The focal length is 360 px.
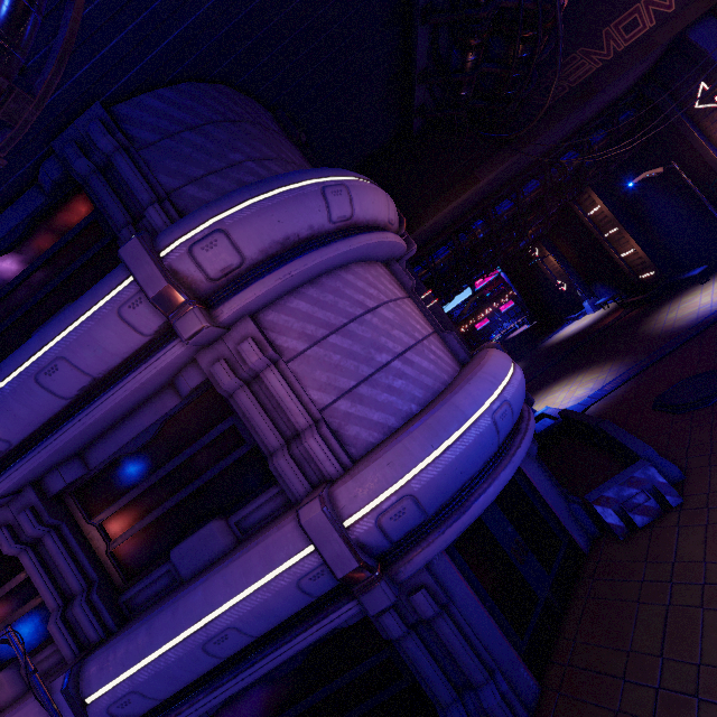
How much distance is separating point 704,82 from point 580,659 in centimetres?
1946

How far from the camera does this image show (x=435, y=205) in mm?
13359

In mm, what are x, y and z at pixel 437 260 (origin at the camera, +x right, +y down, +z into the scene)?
(3804, -4721, 17266)

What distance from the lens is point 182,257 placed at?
5230 millimetres

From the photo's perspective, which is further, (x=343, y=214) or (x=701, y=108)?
(x=701, y=108)

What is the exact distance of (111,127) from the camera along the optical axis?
6254mm

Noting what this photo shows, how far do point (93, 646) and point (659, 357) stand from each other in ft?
59.3

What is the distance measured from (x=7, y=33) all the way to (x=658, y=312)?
24111mm

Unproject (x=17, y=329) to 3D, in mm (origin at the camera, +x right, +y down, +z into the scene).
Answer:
(-6668, -558, 7008)

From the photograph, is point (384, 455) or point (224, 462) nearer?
point (384, 455)

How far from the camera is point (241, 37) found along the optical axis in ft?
23.5

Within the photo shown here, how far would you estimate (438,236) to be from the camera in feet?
53.2

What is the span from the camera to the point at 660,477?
7.38 metres

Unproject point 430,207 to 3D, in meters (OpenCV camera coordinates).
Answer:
(2.70, -5.62, 13.38)

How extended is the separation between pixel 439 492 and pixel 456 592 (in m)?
2.06

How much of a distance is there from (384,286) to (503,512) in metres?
5.13

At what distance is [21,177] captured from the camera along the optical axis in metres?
6.88

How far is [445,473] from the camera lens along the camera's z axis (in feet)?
16.6

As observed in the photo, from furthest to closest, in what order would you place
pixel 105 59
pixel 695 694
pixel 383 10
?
pixel 383 10 > pixel 105 59 > pixel 695 694

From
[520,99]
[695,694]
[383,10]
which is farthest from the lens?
[520,99]

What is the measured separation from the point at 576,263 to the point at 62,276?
32.4 meters

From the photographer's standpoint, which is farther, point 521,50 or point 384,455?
point 521,50

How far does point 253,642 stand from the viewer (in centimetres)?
548
